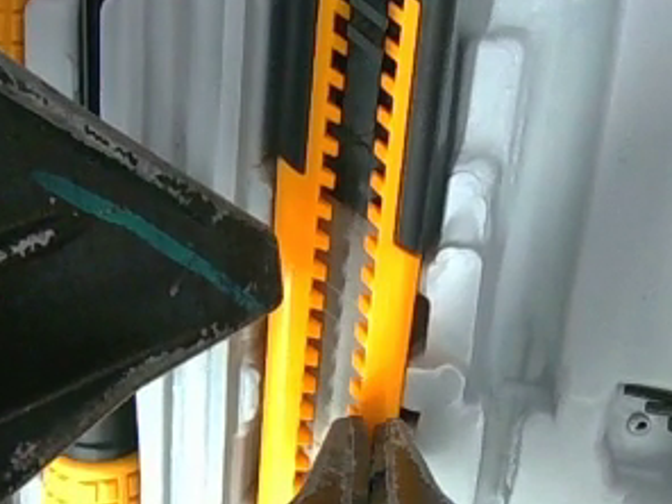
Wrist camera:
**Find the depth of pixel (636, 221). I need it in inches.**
5.2 inches

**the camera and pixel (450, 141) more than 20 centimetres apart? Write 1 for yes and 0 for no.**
0

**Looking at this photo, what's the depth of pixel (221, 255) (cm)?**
12.2 centimetres

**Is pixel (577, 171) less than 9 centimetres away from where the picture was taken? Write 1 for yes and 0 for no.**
0

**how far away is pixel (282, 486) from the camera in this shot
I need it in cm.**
15.4 centimetres

